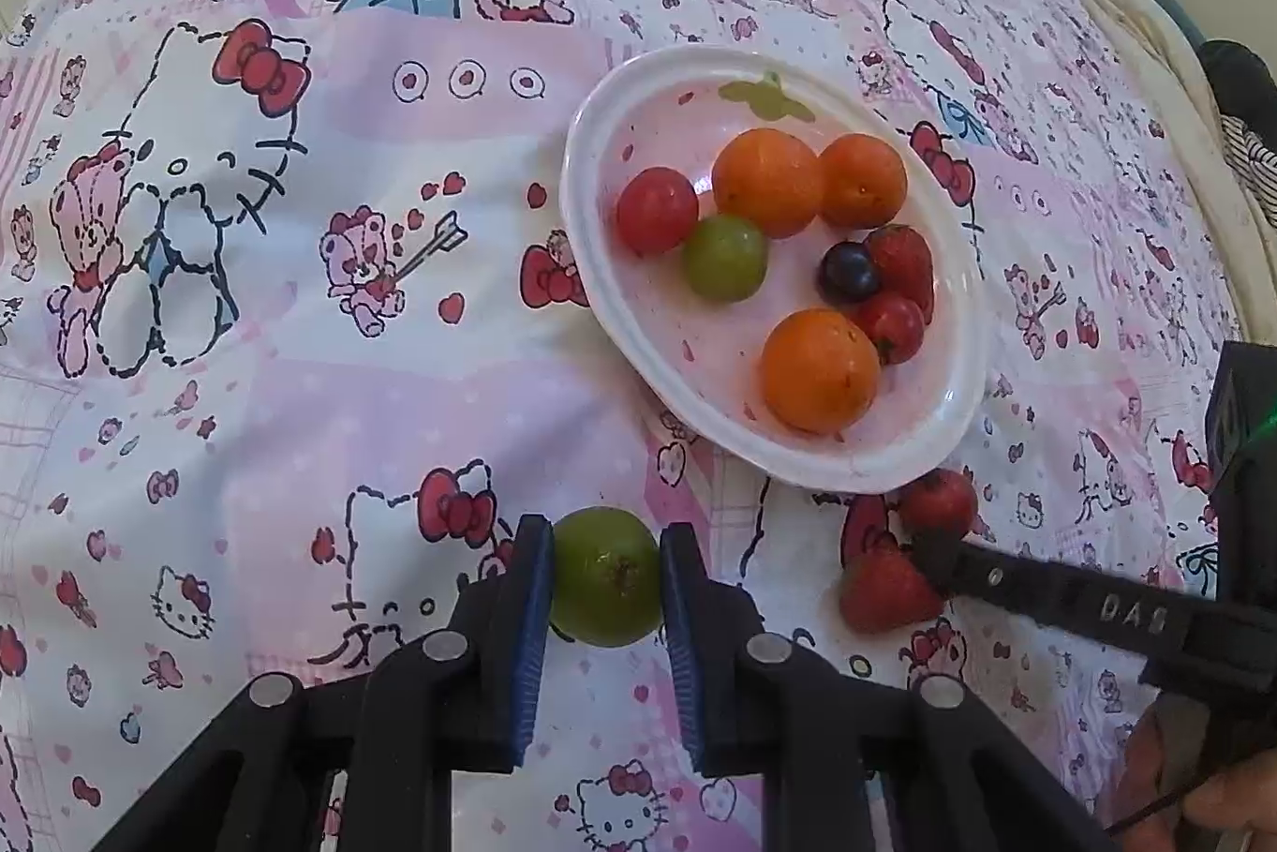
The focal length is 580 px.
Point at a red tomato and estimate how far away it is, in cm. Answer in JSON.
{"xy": [659, 206], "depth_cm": 18.7}
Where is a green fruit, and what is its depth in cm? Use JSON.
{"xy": [727, 248], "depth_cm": 19.2}
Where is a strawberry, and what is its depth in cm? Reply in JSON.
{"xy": [883, 591], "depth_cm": 16.7}
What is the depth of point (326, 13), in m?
0.172
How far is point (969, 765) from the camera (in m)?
0.044
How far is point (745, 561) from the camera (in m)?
0.186
